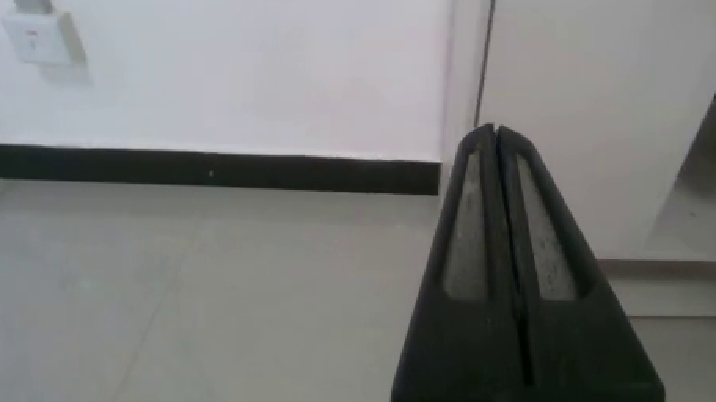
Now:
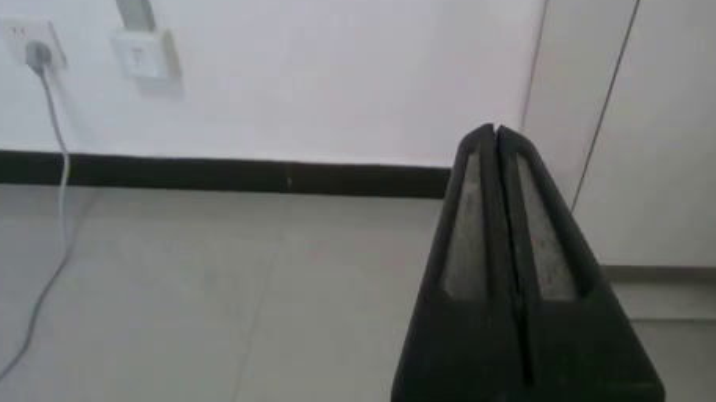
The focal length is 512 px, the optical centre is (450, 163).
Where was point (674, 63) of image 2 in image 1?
[548, 40]
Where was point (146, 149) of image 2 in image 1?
[55, 138]
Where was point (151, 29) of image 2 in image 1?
[47, 10]
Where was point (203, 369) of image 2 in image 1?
[91, 362]
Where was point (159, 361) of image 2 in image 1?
[45, 354]
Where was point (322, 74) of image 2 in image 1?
[230, 61]
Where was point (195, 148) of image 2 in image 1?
[106, 137]
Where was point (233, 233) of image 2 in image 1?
[143, 224]
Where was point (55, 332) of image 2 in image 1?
out of view
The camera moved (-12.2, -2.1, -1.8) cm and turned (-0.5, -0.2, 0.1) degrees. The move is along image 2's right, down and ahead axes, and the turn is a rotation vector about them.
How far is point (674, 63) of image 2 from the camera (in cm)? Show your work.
Match in image 1: (548, 40)
Lens distortion: small
Without the rotation = (548, 40) rotated by (0.5, 0.2, -0.1) degrees = (550, 35)
Disparity in x = 550 - 674 = -124 px
Pixels from centre = 550 - 450 = 100 px
Depth = (focal length * move right - pixels from centre * move ahead) / disparity = (512 * (-12.2) - 100 * (-1.8)) / (-124) = (-6246.4 - (-180)) / (-124) = -6066.4 / (-124) = 48.9 cm
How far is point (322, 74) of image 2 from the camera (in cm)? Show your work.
Match in image 1: (230, 61)
Lens distortion: small
Without the rotation = (230, 61) rotated by (0.5, 0.2, -0.1) degrees = (232, 57)
Disparity in x = 232 - 322 = -90 px
Pixels from centre = 232 - 450 = -218 px
Depth = (focal length * move right - pixels from centre * move ahead) / disparity = (512 * (-12.2) - (-218) * (-1.8)) / (-90) = (-6246.4 - 392.4) / (-90) = -6638.8 / (-90) = 73.8 cm
